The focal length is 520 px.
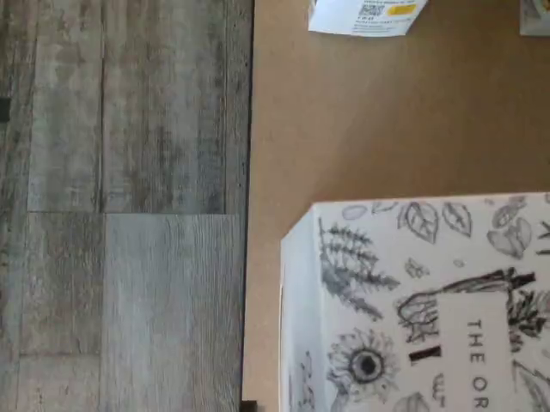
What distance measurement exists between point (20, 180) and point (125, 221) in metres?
0.077

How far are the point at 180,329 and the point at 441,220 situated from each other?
0.278m

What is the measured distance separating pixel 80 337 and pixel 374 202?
0.298 meters

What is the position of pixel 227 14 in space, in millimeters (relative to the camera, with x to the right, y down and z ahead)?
(-40, -148, 383)

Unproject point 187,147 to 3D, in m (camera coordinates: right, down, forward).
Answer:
(-0.068, -0.049, 0.371)

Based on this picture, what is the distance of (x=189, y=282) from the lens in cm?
36.2

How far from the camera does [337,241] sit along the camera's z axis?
0.373ft

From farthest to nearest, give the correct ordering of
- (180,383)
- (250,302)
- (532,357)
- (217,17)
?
1. (217,17)
2. (180,383)
3. (250,302)
4. (532,357)

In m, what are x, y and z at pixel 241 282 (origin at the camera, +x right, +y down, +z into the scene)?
(-0.028, 0.047, 0.364)

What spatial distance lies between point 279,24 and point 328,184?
99mm

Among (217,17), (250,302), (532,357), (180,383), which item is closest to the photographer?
(532,357)

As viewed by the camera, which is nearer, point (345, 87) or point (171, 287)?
point (345, 87)

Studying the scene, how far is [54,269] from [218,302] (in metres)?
0.114

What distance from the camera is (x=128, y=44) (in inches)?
14.78

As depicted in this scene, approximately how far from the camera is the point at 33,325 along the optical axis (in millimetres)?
352

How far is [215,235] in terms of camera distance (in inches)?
14.43

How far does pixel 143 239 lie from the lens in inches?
14.27

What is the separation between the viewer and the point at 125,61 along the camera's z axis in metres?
0.374

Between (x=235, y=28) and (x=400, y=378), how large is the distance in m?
0.327

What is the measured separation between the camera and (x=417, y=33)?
0.309 meters

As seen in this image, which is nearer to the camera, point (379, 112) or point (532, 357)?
point (532, 357)

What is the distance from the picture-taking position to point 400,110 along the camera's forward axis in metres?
0.304

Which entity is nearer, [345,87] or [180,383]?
[345,87]
